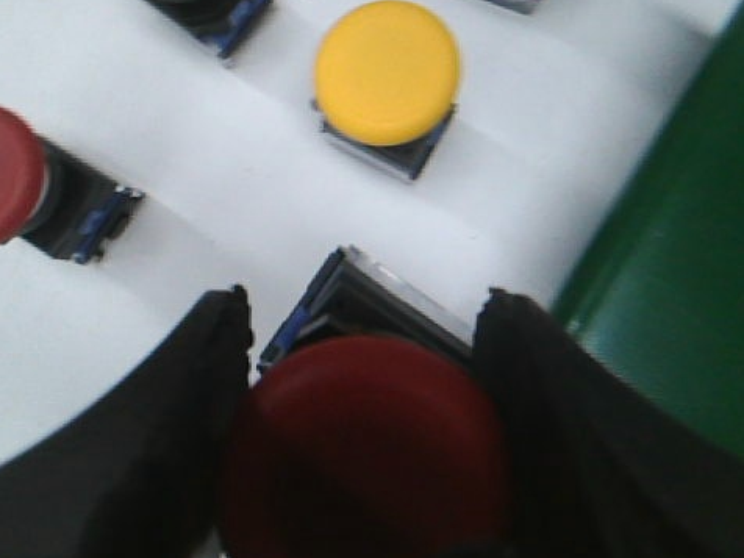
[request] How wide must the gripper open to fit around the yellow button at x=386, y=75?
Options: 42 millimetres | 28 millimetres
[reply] 42 millimetres
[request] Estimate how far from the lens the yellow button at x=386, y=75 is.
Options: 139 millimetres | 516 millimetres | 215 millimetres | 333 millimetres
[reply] 215 millimetres
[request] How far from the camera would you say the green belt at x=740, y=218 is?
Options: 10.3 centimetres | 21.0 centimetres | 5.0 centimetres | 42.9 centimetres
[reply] 21.0 centimetres
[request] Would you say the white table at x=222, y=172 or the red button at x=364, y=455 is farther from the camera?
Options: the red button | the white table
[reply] the white table
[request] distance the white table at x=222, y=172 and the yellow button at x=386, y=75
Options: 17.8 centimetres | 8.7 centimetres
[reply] 8.7 centimetres
